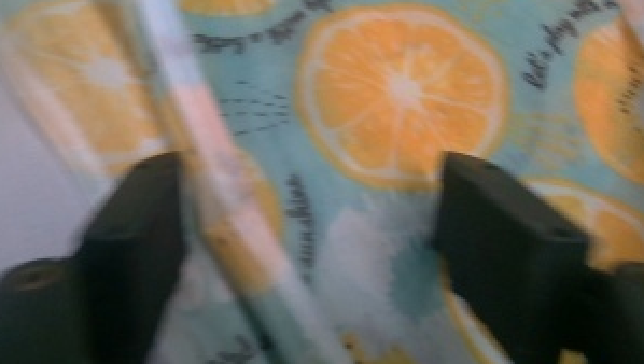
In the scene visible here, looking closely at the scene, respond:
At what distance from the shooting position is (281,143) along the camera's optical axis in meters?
0.11

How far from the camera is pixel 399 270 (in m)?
0.11

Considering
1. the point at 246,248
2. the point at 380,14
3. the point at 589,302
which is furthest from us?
the point at 380,14

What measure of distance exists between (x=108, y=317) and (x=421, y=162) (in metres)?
0.08

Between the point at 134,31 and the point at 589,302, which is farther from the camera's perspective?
the point at 134,31

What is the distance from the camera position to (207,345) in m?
0.10

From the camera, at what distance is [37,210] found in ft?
0.34

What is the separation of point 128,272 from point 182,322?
36mm

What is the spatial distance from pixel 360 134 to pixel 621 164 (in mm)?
63

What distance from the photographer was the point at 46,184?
10.4cm

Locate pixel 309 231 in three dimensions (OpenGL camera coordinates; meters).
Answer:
(-0.003, -0.011, -0.107)

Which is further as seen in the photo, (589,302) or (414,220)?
(414,220)

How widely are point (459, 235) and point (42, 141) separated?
0.10 m

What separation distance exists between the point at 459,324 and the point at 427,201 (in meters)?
0.03

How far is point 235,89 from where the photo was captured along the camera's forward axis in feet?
0.38

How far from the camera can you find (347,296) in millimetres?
103

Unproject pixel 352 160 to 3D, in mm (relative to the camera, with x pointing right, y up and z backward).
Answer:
(7, 5, -113)

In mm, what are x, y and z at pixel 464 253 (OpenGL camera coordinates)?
(24, -12, -84)

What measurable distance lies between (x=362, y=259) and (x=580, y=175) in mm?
57

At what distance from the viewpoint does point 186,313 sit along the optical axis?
96 millimetres

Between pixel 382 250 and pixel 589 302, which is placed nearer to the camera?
pixel 589 302

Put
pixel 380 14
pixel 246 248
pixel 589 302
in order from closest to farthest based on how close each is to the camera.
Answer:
pixel 589 302 < pixel 246 248 < pixel 380 14

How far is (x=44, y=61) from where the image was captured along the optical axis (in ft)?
0.37
